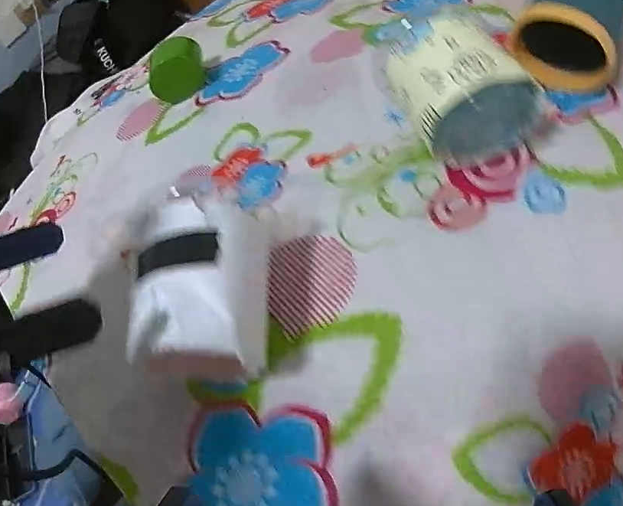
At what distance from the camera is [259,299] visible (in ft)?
0.682

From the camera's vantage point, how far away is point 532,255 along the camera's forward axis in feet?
0.675

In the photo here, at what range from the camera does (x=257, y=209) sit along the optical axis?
288mm

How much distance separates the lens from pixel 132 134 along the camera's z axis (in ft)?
1.380

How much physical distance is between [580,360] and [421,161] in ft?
0.467

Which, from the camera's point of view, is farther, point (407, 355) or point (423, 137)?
point (423, 137)

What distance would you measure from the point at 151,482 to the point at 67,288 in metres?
0.181

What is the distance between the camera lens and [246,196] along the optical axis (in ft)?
0.983

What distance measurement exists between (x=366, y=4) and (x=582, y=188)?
11.68 inches

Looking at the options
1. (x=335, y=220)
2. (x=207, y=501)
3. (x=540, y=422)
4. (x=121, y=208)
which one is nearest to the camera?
(x=540, y=422)

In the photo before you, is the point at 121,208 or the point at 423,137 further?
the point at 121,208

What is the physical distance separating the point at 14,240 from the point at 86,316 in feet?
0.363

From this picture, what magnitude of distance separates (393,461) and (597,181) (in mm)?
178

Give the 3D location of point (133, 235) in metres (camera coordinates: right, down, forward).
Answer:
(-0.128, -0.018, 0.326)

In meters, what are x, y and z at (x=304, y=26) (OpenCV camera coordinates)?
(-0.013, -0.223, 0.422)

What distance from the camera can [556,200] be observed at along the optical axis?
218 mm

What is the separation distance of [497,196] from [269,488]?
18.2 centimetres

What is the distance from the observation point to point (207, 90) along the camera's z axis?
41.0 centimetres

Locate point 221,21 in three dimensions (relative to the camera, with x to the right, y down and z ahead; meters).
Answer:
(-0.112, -0.282, 0.514)

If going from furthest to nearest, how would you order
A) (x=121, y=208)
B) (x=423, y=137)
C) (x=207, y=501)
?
(x=121, y=208), (x=423, y=137), (x=207, y=501)

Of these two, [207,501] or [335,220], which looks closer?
[207,501]

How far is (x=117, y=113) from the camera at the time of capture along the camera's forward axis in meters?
0.468

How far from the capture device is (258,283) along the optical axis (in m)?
0.210
